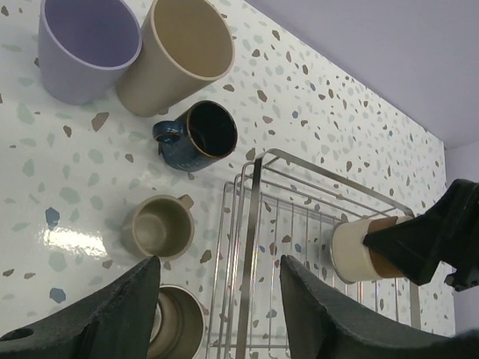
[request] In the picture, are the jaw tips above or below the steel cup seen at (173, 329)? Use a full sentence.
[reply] In the picture, the jaw tips are above the steel cup seen at (173, 329).
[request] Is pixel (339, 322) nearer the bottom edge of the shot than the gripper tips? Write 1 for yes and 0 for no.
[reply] 1.
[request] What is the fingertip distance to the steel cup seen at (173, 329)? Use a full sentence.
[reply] Right now, the steel cup seen at (173, 329) is 23.1cm from the gripper tips.
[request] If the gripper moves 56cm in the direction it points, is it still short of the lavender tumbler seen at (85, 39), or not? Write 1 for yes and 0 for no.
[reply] 0
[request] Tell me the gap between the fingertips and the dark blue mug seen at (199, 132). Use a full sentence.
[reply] Measured at the fingertips, my distance to the dark blue mug seen at (199, 132) is 27.8cm.
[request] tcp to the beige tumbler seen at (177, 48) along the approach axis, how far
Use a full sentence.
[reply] The approach depth from the fingertips to the beige tumbler seen at (177, 48) is about 28.8cm.
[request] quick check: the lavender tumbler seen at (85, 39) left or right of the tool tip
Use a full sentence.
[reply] To bring the tool in line with the lavender tumbler seen at (85, 39), nudge it left.
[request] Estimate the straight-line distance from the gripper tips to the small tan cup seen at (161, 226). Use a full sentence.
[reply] The small tan cup seen at (161, 226) lies roughly 24.9cm from the fingertips.
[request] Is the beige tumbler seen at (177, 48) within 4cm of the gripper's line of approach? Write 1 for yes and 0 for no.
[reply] 0
